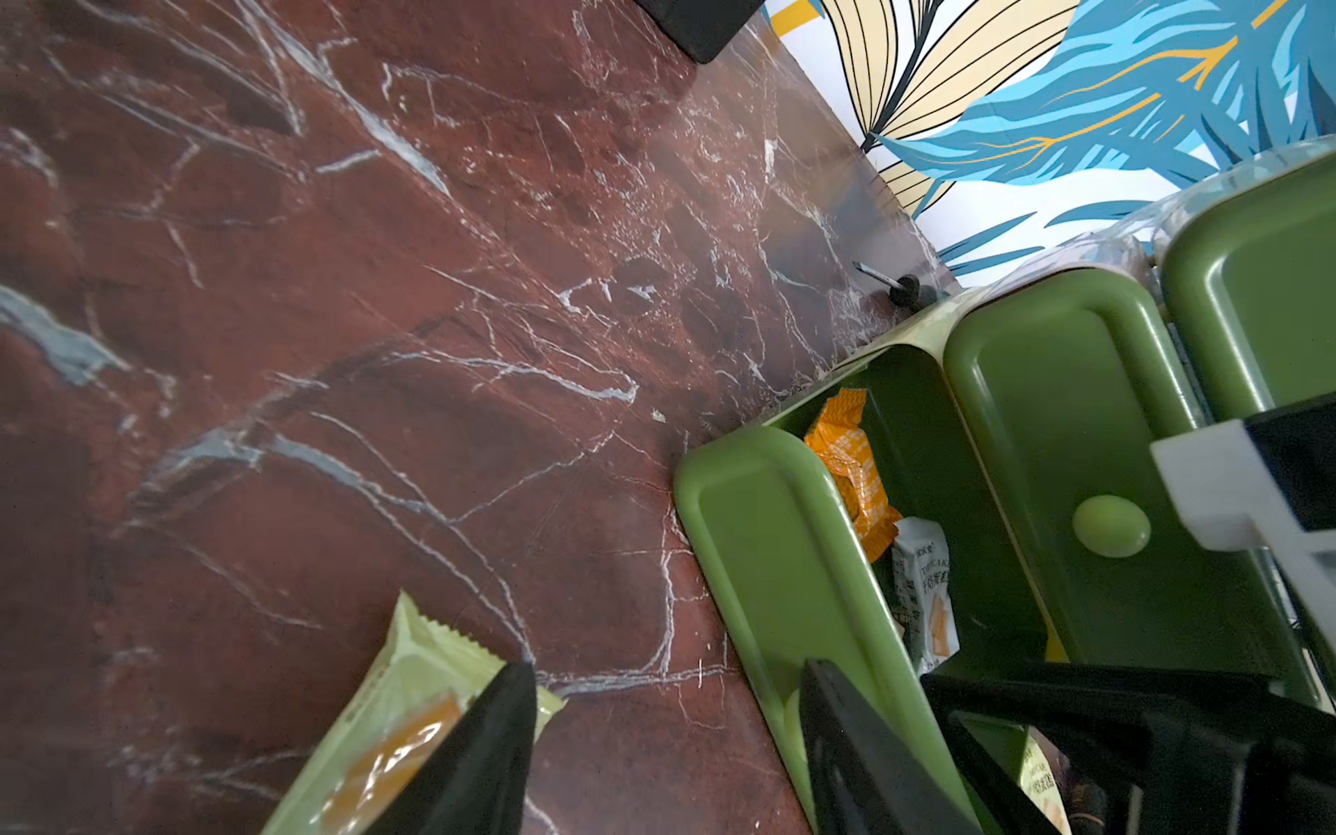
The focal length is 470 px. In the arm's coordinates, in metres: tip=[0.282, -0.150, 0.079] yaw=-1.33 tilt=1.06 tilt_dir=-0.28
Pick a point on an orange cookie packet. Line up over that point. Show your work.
Orange cookie packet: at (837, 439)
Spot straight below the gripper: (516, 661)
Gap right in the image ≈ 0.147 m
Gap up in the image ≈ 0.092 m
Image right, in the arm's axes = (cos(yaw), sin(yaw)) = (cos(-1.33), sin(-1.33)) = (0.238, -0.971)
Image up, in the arm's axes = (-sin(yaw), cos(yaw)) = (0.971, 0.238)
Move = gap right · image right + gap up · image up = 0.147 · (0.238, -0.971) + 0.092 · (0.971, 0.238) = (0.124, -0.121) m
Target = tip + move = (0.282, -0.150) + (0.124, -0.121) = (0.406, -0.271) m
Length of the move = √(0.124² + (-0.121)²) = 0.173 m
Lined up already (within 0.02 m)? 0.173 ≥ 0.02, so no
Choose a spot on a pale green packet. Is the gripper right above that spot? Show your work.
Pale green packet: at (428, 662)
Spot straight below the gripper: (516, 661)
Gap right in the image ≈ -0.032 m
Gap up in the image ≈ 0.002 m
Image right, in the arm's axes = (cos(yaw), sin(yaw)) = (cos(-1.33), sin(-1.33)) = (0.238, -0.971)
Image up, in the arm's axes = (-sin(yaw), cos(yaw)) = (0.971, 0.238)
Move = gap right · image right + gap up · image up = -0.032 · (0.238, -0.971) + 0.002 · (0.971, 0.238) = (-0.006, 0.032) m
Target = tip + move = (0.282, -0.150) + (-0.006, 0.032) = (0.276, -0.118) m
Length of the move = √((-0.006)² + 0.032²) = 0.033 m
Lined up (within 0.02 m)? 0.033 ≥ 0.02, so no
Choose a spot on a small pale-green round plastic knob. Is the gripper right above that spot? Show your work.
Small pale-green round plastic knob: at (1110, 526)
Spot straight below the gripper: (516, 661)
Gap right in the image ≈ 0.201 m
Gap up in the image ≈ 0.044 m
Image right, in the arm's axes = (cos(yaw), sin(yaw)) = (cos(-1.33), sin(-1.33)) = (0.238, -0.971)
Image up, in the arm's axes = (-sin(yaw), cos(yaw)) = (0.971, 0.238)
Move = gap right · image right + gap up · image up = 0.201 · (0.238, -0.971) + 0.044 · (0.971, 0.238) = (0.091, -0.185) m
Target = tip + move = (0.282, -0.150) + (0.091, -0.185) = (0.373, -0.335) m
Length of the move = √(0.091² + (-0.185)²) = 0.206 m
Lined up (within 0.02 m)? 0.206 ≥ 0.02, so no
